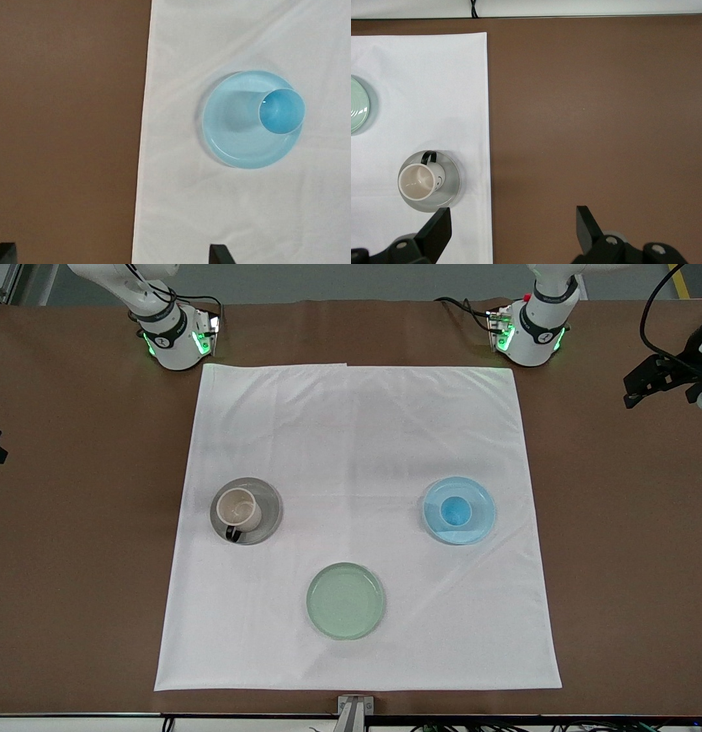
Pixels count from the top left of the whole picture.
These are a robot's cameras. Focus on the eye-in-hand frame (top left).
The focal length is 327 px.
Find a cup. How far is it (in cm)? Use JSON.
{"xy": [281, 110], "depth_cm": 57.8}
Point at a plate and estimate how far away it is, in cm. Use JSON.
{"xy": [231, 132], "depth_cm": 62.1}
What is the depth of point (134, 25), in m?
0.596
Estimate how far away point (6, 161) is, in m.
0.657
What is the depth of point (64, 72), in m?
0.618
